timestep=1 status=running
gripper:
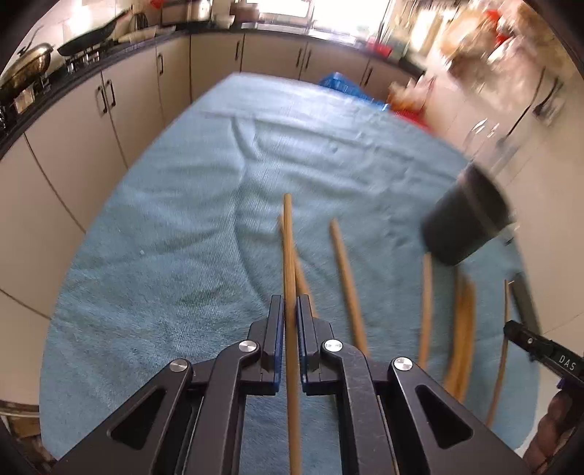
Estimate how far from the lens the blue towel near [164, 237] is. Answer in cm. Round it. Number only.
17
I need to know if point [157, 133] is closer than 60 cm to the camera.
No.
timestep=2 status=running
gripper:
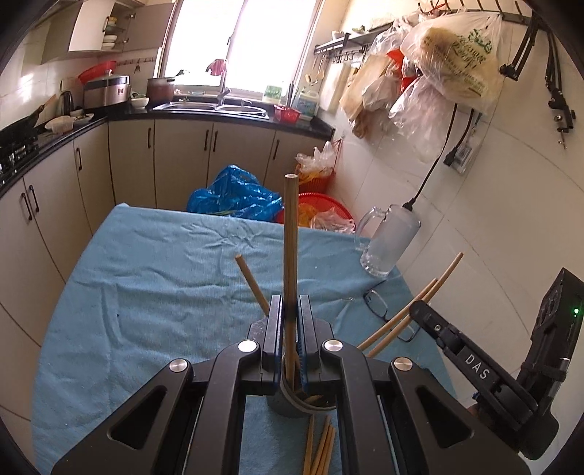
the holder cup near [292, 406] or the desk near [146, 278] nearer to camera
holder cup
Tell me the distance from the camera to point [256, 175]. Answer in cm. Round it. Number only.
135
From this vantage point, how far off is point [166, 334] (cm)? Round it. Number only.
26
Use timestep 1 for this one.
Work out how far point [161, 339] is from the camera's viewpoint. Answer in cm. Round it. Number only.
13
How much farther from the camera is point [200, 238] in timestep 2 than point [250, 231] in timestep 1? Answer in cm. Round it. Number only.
23
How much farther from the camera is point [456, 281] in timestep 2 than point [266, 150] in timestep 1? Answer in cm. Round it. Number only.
20
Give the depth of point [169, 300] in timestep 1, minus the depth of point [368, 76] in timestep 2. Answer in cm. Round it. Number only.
-58
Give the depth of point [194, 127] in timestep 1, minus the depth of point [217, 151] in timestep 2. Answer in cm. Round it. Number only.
-94
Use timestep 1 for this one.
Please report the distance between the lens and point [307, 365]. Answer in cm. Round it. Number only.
7
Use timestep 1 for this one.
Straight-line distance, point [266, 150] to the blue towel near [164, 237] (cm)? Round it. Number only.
16
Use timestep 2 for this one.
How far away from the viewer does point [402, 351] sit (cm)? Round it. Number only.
34
